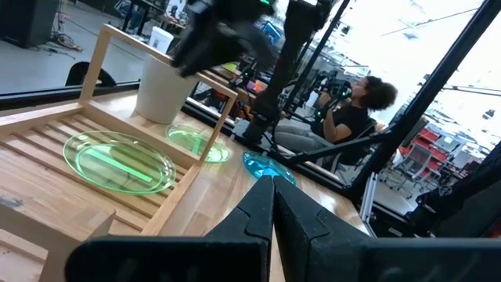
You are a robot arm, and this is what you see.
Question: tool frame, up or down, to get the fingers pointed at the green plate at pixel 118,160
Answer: Go down.

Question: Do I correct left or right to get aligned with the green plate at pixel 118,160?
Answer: Left, that's it.

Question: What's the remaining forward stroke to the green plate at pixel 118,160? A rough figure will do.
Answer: 27 centimetres or so.

